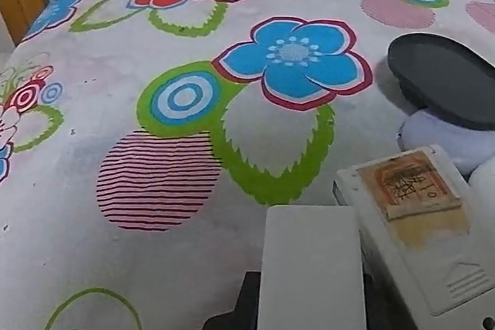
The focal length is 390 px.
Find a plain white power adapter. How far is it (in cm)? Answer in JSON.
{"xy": [312, 311], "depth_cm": 8.7}
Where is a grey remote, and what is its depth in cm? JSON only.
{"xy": [432, 241], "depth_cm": 11.8}
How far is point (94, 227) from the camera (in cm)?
14.1
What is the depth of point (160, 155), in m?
0.17
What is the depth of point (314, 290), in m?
0.09
